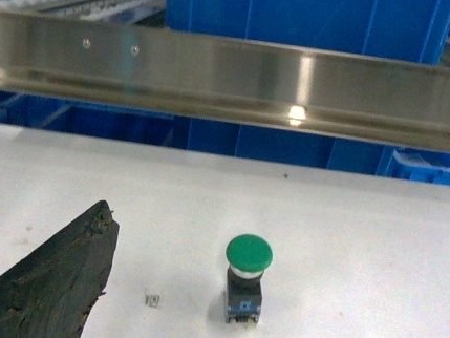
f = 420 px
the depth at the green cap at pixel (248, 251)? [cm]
Approximately 34.3 centimeters.
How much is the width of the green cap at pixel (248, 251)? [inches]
1.5 inches, roughly.
